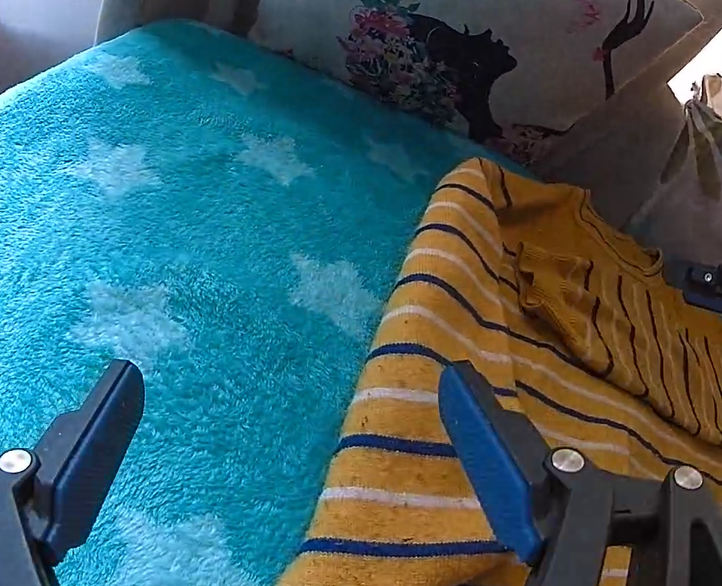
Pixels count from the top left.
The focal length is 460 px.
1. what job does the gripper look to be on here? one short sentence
It looks like it's handling or folding a striped garment laid on a bed-like surface.
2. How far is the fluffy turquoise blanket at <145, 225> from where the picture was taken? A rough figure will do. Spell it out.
twenty-two centimetres
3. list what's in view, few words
gripper jaws, striped mustard top, fluffy turquoise star-pattern cover, fabric with a woman's silhouette and flowers
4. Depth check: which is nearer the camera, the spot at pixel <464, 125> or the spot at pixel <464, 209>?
the spot at pixel <464, 209>
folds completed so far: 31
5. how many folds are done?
31 folds
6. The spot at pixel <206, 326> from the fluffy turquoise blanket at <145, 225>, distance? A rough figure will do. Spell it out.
seven centimetres
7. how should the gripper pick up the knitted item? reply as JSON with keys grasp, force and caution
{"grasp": "pinch an edge or fold of the fabric", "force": "light", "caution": "avoid snagging the knit or grabbing the cover underneath"}
